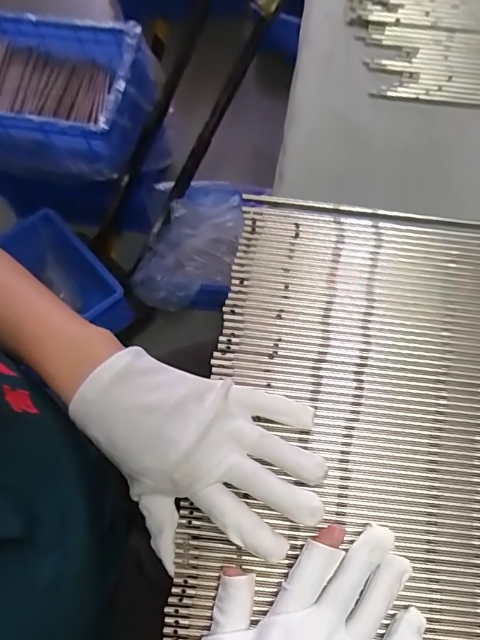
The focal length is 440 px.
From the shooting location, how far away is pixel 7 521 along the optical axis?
210 mm

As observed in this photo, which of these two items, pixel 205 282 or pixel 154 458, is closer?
pixel 154 458

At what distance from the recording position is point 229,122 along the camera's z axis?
1.562 m

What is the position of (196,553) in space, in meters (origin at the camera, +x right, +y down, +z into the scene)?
(-0.028, 0.154, 0.259)

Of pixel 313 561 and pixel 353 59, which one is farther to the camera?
pixel 353 59

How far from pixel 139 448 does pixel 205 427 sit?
42mm

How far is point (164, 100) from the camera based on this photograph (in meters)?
1.320

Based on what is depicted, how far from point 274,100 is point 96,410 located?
137.8cm

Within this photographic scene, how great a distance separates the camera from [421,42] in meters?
0.470

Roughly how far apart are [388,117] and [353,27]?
106 millimetres

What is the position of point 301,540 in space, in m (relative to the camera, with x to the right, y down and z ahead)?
(0.041, 0.147, 0.257)

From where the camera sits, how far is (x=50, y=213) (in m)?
1.126

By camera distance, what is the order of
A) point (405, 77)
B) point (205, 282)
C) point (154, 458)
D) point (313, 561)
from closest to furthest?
1. point (313, 561)
2. point (154, 458)
3. point (405, 77)
4. point (205, 282)

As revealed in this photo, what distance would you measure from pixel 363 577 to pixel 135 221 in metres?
1.129

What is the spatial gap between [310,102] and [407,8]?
142 millimetres

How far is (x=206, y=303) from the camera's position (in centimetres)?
112.9

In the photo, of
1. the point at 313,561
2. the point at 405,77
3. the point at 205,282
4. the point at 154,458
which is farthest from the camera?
the point at 205,282

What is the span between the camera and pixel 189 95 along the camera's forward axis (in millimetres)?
1605

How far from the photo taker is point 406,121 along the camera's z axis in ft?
1.421

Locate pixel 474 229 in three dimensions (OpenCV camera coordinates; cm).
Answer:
(19.3, -6.4, 37.1)

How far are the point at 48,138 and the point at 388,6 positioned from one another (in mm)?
862

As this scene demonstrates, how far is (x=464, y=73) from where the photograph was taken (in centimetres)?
45.3
